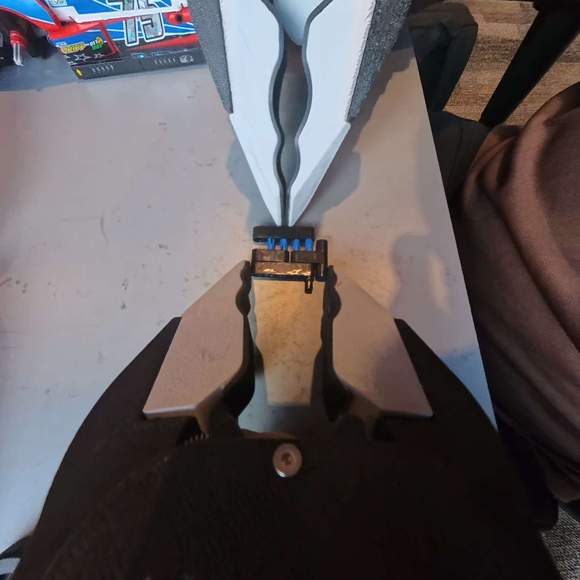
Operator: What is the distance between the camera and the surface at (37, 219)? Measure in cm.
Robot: It's 15.7 centimetres away.
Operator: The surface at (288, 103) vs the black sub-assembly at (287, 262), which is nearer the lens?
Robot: Closer: the black sub-assembly at (287, 262)
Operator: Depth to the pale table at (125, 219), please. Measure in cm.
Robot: Depth: 15.9 centimetres.
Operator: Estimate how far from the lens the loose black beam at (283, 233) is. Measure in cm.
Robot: It's about 15.3 centimetres away.
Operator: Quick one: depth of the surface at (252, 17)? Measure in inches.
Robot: The surface at (252, 17) sits about 4.0 inches away.
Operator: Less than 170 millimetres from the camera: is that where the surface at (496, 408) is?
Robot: No
